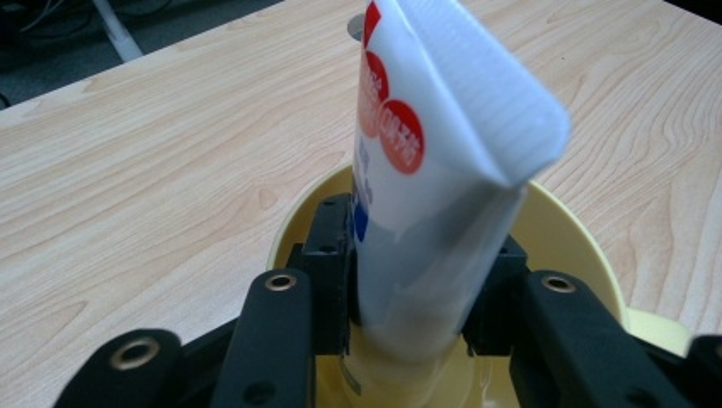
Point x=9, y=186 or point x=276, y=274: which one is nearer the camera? In the comparison between point x=9, y=186 and point x=276, y=274, the closer to the camera is point x=276, y=274.
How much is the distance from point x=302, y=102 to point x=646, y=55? Point x=302, y=102 and point x=646, y=55 sit about 29.1 centimeters from each other.
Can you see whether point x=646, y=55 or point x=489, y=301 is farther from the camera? When point x=646, y=55 and point x=489, y=301 are compared by camera distance, the farther is point x=646, y=55.
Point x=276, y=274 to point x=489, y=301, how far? Straight-line distance, point x=276, y=274 to point x=489, y=301: 4.5 centimeters.
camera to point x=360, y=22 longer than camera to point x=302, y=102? yes
